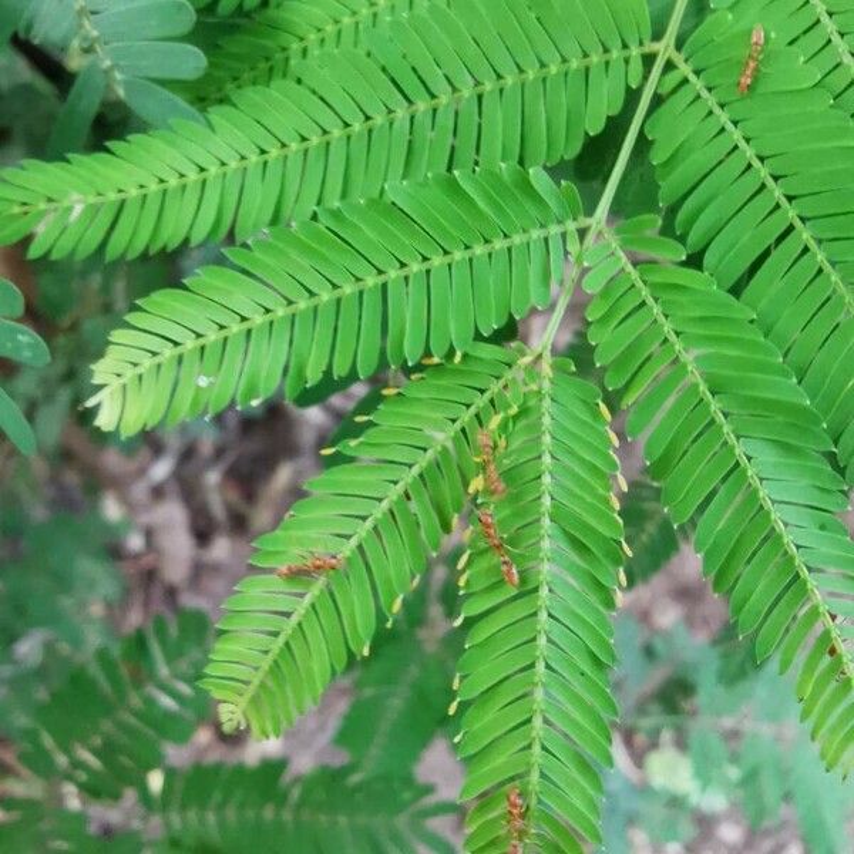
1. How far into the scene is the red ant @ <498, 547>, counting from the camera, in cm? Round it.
10 cm
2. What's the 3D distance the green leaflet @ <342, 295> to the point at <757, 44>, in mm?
36 mm
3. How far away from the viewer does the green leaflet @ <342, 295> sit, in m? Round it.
0.11 m
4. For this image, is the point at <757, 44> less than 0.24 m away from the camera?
yep
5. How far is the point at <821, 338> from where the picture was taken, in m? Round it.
0.11 m
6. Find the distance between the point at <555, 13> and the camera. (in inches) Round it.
5 in
